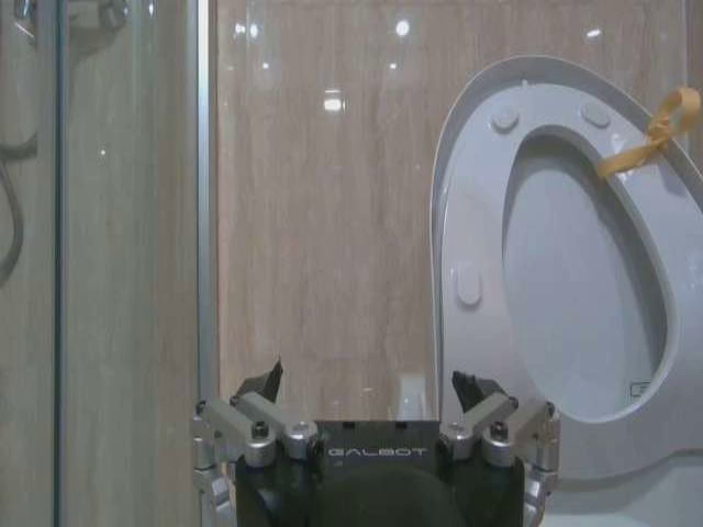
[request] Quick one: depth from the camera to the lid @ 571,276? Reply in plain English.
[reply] The range from the camera to the lid @ 571,276 is 51.2 cm.
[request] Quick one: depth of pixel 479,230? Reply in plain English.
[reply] The range from the camera to pixel 479,230 is 46.5 cm.
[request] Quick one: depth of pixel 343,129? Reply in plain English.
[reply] The range from the camera to pixel 343,129 is 72.4 cm.
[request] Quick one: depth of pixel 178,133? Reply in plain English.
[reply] The range from the camera to pixel 178,133 is 69.4 cm.
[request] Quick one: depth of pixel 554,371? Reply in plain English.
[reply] The range from the camera to pixel 554,371 is 49.1 cm.
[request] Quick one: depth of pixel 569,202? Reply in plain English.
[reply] The range from the camera to pixel 569,202 is 52.8 cm.
